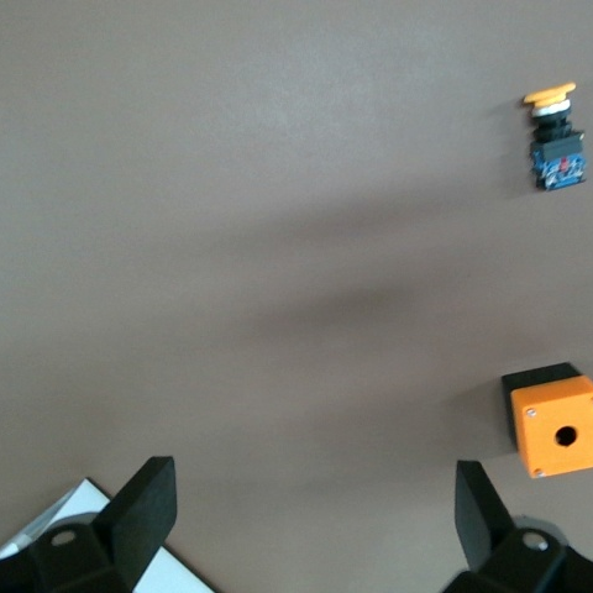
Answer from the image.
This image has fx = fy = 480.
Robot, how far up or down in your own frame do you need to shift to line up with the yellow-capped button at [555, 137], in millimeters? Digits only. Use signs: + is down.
-164
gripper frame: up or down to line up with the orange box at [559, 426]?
down
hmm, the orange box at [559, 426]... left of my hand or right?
right
